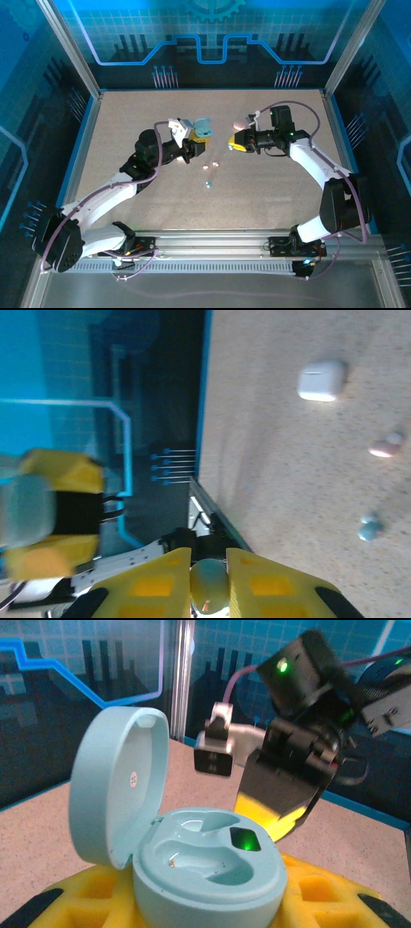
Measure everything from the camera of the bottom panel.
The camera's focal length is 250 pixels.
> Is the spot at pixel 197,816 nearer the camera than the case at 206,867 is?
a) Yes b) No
b
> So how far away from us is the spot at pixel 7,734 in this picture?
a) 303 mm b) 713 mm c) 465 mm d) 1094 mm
c
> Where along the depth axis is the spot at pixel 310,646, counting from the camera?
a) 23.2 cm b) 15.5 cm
a
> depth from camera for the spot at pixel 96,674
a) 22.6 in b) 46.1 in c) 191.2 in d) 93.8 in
a
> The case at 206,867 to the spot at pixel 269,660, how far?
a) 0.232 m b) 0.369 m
a
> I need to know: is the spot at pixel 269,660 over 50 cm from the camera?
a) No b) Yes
a
